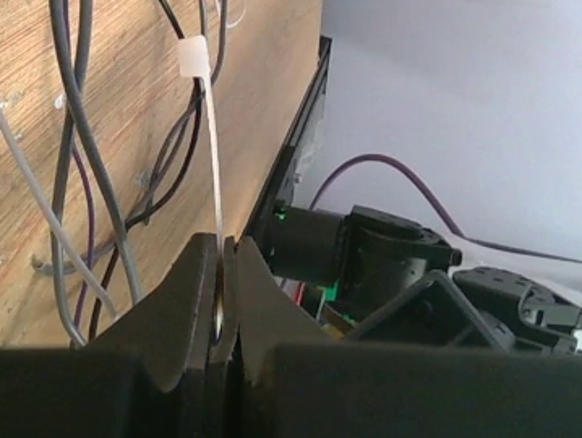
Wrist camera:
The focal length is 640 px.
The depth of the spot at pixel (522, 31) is 0.704 metres.
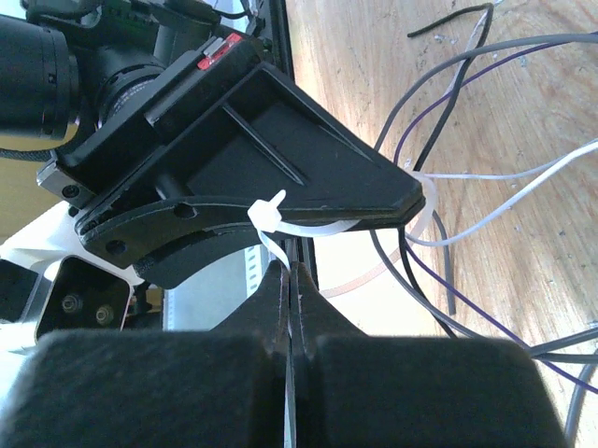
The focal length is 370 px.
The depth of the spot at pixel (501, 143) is 0.187 metres.
